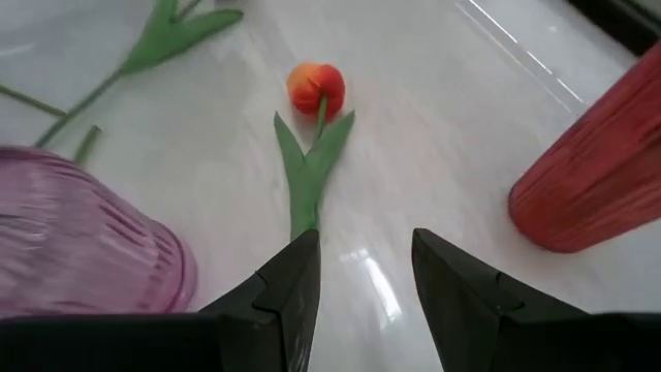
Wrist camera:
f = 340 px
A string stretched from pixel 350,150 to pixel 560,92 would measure 0.163 metres.
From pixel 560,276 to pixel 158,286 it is 0.204 metres.
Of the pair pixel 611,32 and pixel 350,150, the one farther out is pixel 611,32.
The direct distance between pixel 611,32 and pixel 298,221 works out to 0.299 metres.
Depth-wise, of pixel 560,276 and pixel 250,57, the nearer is pixel 560,276.
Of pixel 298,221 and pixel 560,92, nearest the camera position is pixel 298,221.
